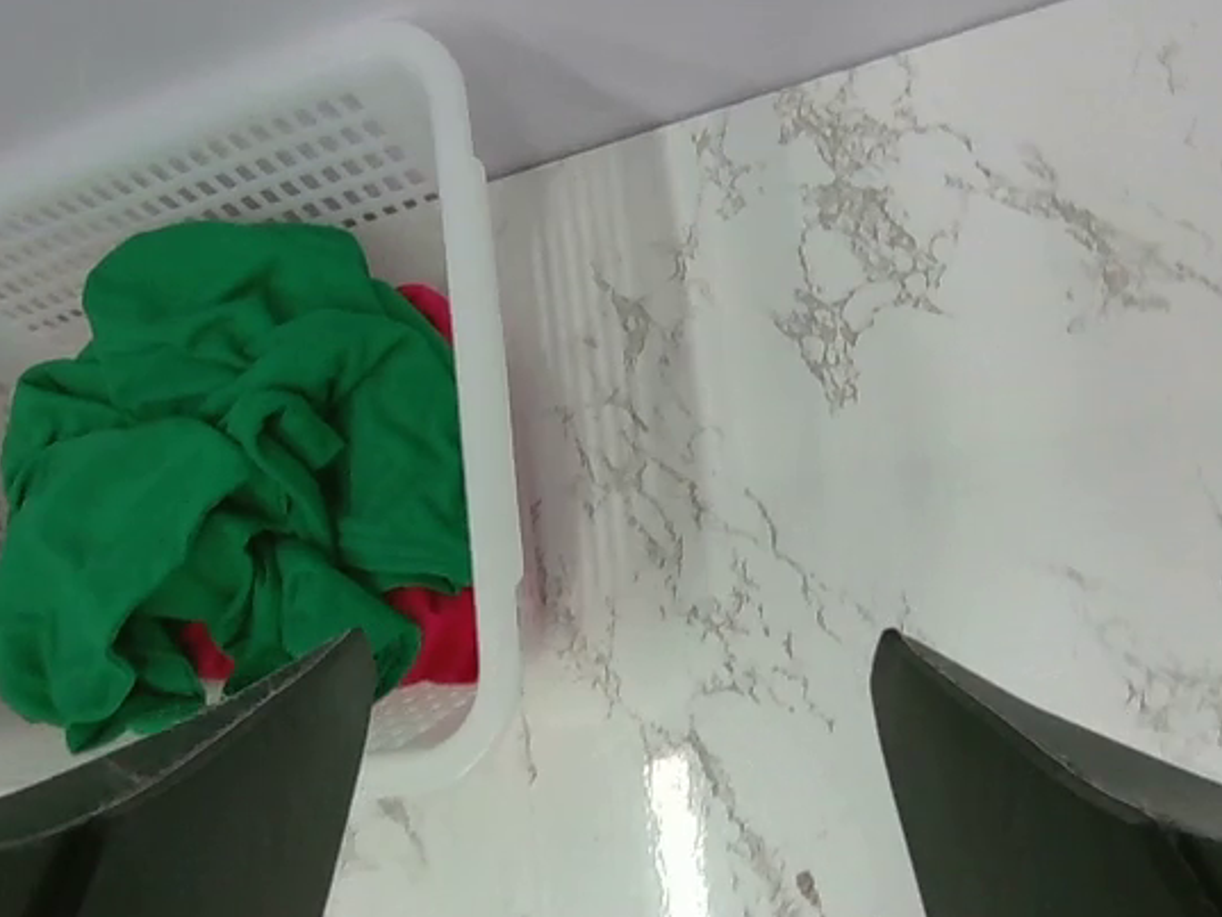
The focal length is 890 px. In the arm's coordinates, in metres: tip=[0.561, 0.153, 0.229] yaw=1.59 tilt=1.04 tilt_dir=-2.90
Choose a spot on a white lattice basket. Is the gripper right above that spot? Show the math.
White lattice basket: pixel (344, 128)
Where the gripper would land: (814, 656)
Error right in the image ≈ -0.157 m
Error up in the image ≈ 0.203 m
Image right, in the arm's axes = (cos(yaw), sin(yaw)) = (cos(1.59), sin(1.59)) = (-0.019, 1.000)
Image up, in the arm's axes = (-sin(yaw), cos(yaw)) = (-1.000, -0.019)
Move = error right × image right + error up × image up = -0.157 × (-0.019, 1.000) + 0.203 × (-1.000, -0.019) = (-0.200, -0.161) m
Goal = tip + move = (0.561, 0.153) + (-0.200, -0.161) = (0.361, -0.008) m
Distance to move = √((-0.200)² + (-0.161)²) = 0.257 m
Lined up (within 0.02 m)? 0.257 ≥ 0.02, so no
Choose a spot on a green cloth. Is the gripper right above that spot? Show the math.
Green cloth: pixel (237, 465)
Where the gripper would land: (814, 656)
Error right in the image ≈ -0.201 m
Error up in the image ≈ 0.074 m
Image right, in the arm's axes = (cos(yaw), sin(yaw)) = (cos(1.59), sin(1.59)) = (-0.019, 1.000)
Image up, in the arm's axes = (-sin(yaw), cos(yaw)) = (-1.000, -0.019)
Move = error right × image right + error up × image up = -0.201 × (-0.019, 1.000) + 0.074 × (-1.000, -0.019) = (-0.070, -0.202) m
Goal = tip + move = (0.561, 0.153) + (-0.070, -0.202) = (0.491, -0.049) m
Distance to move = √((-0.070)² + (-0.202)²) = 0.214 m
Lined up (within 0.02 m)? 0.214 ≥ 0.02, so no
